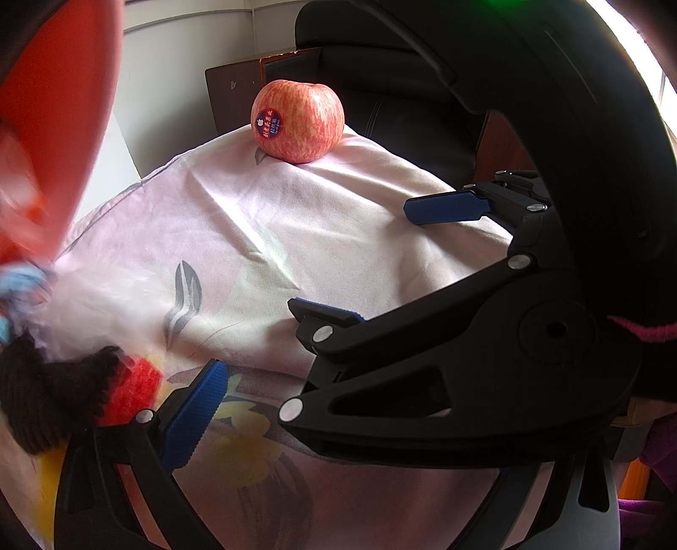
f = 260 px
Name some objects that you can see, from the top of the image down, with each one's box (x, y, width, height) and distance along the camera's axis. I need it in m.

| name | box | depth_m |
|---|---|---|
| black leather chair | [265, 0, 220, 188] | 0.781 |
| red apple | [250, 80, 94, 84] | 0.169 |

